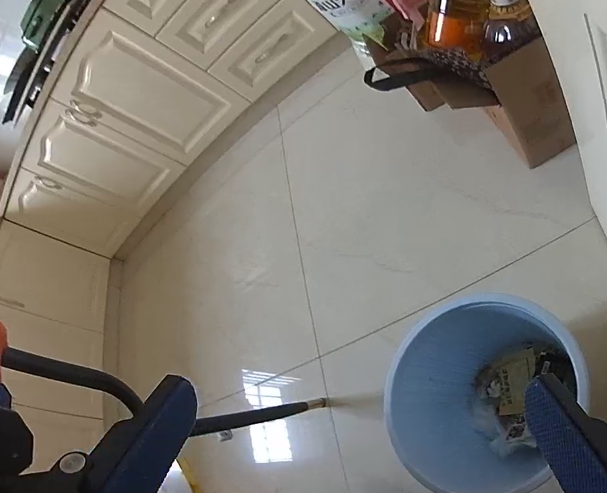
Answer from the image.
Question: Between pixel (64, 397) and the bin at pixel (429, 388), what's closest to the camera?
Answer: The bin at pixel (429, 388) is in front.

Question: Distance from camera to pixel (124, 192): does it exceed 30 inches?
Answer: yes

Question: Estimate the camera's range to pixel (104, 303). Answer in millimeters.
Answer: Close to 1874 millimeters.

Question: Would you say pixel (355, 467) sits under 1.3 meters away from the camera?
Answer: yes

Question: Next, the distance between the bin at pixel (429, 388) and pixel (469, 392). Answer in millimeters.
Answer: 107 millimeters or so.

